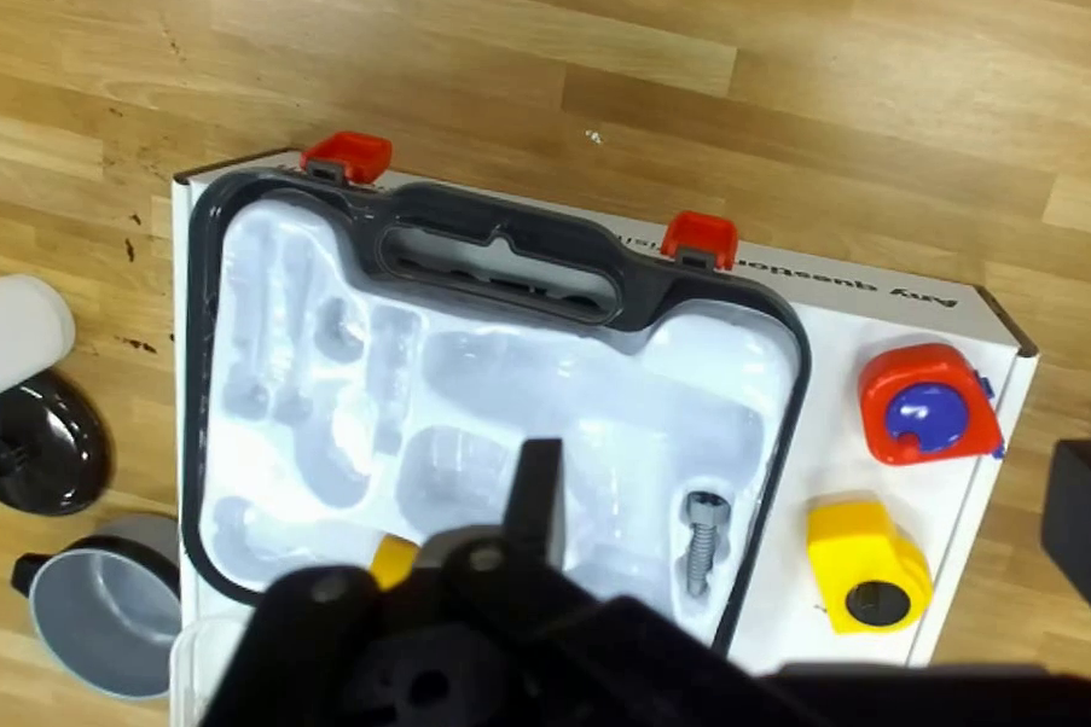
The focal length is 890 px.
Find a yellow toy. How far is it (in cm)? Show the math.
Position in the image: (866, 557)
Edges: (849, 502), (890, 631)
Size in pixels = √((890 - 849)² + (631 - 502)²) = 135 px
Physical size ≈ 6.7 cm
Distance from the camera = focal length · physical size / size in pixels = 890 · 6.7 / 135 = 44.2 cm
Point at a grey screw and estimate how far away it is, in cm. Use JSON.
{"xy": [706, 506], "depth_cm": 39.7}
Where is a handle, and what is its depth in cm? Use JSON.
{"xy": [34, 560], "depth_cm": 67.0}
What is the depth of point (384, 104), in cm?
52.4
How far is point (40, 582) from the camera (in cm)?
61.8
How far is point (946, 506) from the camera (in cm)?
43.9
